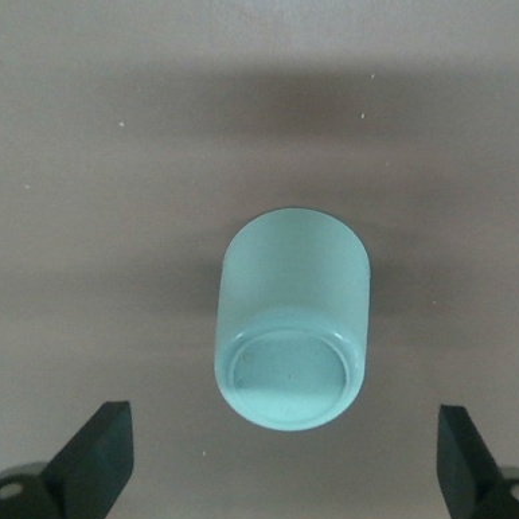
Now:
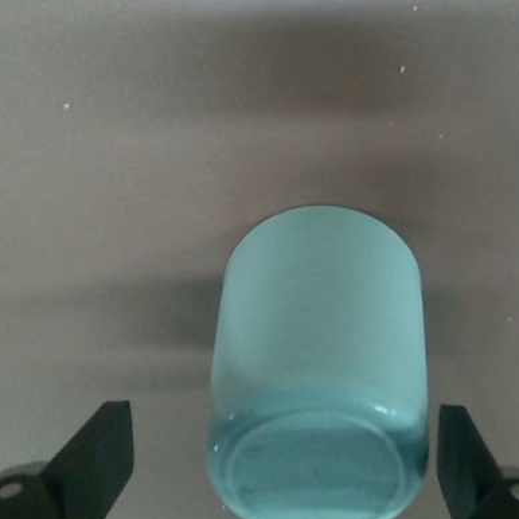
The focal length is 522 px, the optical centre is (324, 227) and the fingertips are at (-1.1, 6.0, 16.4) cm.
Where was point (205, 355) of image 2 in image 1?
[206, 320]
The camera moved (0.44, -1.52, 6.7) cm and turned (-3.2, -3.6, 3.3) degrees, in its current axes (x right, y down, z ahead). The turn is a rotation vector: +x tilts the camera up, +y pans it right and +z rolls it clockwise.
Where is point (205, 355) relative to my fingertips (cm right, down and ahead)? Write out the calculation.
Match in image 1: (206, 320)
Lens distortion: small
Without the rotation = (206, 320) rotated by (3.2, 3.6, -3.3) degrees = (245, 295)
Parallax in y = 295 - 355 = -60 px
Pixels from centre = 295 - 227 = 68 px
Depth = (focal length * move down - pixels from centre * move ahead) / parallax = (522 * (-1.52) - 68 * 6.7) / (-60) = (-793.44 - 455.6) / (-60) = -1249.04 / (-60) = 20.8 cm
Right of the camera = (x - centre x) * depth / focal length = (205 - 324) * 20.8 / 522 = -4.7 cm
Down from the camera = (y - centre y) * depth / focal length = (355 - 227) * 20.8 / 522 = 5.1 cm
Offset = (right, down, depth) - fingertips = (-4.7, 5.1, 20.8) - (-1.1, 6.0, 16.4) = (-3.6, -0.9, 4.4) cm
Between the fingers? no
